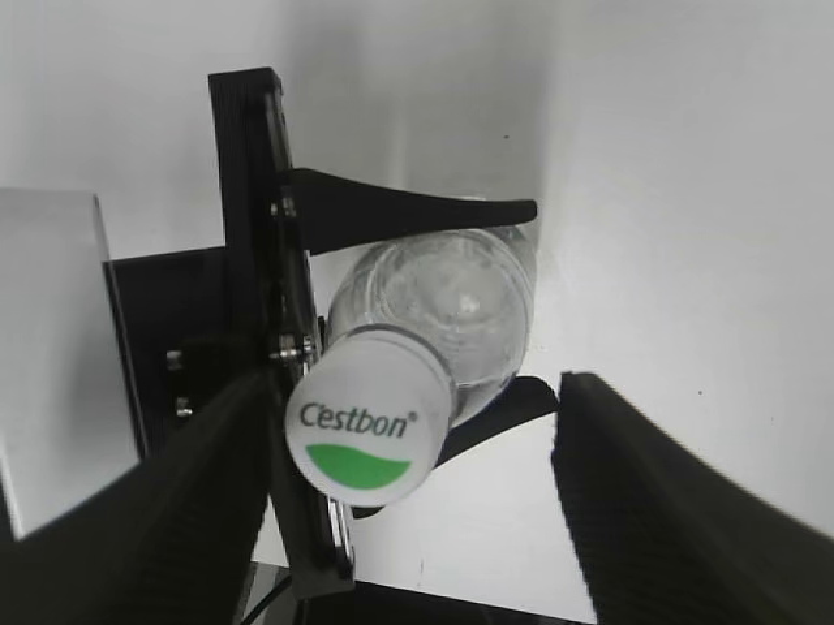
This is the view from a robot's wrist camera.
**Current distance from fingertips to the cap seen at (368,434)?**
1 centimeter.

